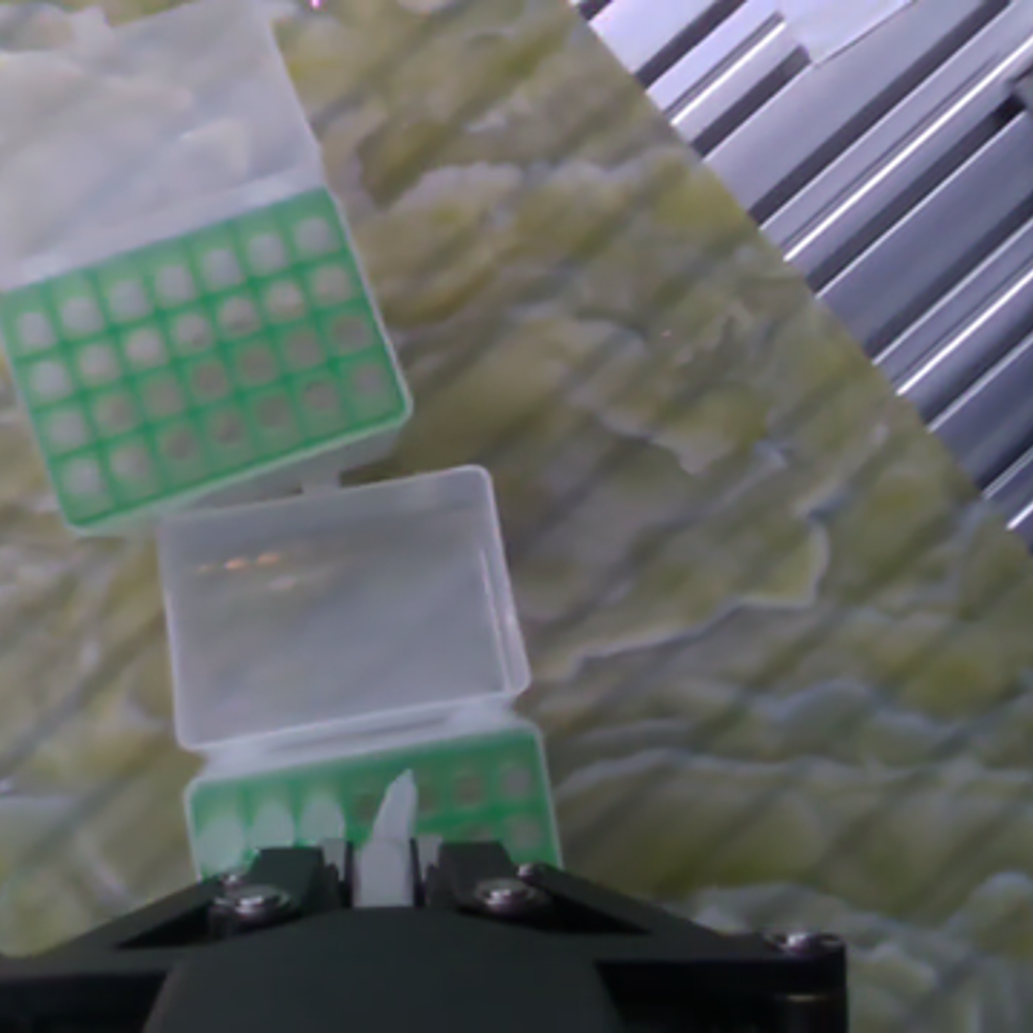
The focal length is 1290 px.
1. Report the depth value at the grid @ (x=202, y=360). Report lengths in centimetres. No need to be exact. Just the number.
44
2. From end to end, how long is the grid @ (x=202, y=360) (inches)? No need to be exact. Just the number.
5
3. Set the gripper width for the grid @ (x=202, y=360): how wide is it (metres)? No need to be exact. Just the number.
0.08
